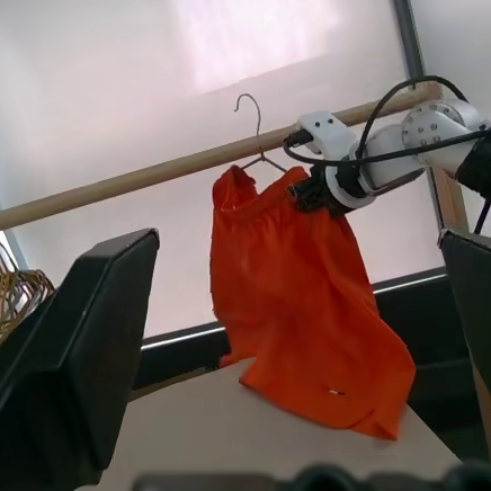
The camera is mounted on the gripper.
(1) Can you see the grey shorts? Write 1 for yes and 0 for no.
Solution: 0
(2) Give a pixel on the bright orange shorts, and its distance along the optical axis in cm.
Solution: (295,288), 57.6 cm
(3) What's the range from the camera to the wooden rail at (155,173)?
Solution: 63.4 cm
